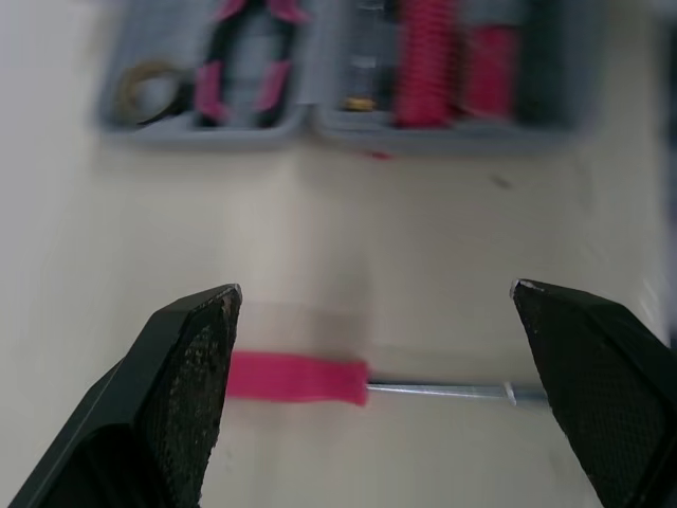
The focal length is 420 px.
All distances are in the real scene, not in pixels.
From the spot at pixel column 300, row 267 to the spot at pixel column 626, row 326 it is 13.9 centimeters.
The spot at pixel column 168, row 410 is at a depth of 6.2 centimeters.
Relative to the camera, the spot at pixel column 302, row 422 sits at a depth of 17.4 centimeters.
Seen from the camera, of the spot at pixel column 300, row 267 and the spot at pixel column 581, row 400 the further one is the spot at pixel column 300, row 267.
